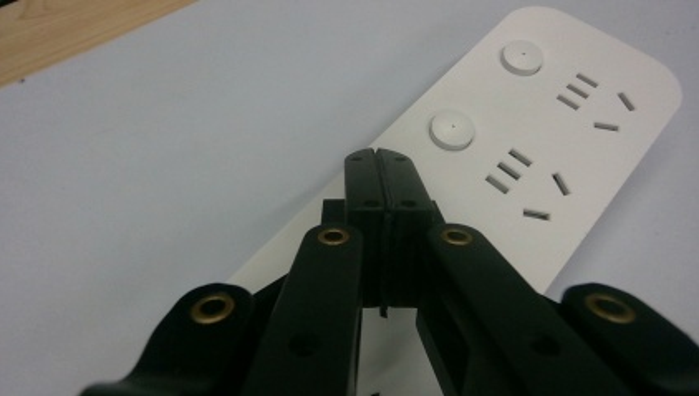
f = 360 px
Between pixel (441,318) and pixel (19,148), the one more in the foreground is pixel (441,318).
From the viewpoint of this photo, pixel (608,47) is 13.3cm away.
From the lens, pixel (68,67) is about 18.6cm away.
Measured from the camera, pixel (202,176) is 15.6cm away.
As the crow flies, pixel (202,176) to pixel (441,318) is 12.3cm.
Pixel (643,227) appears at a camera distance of 13.8cm.
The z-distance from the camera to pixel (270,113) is 16.8cm.
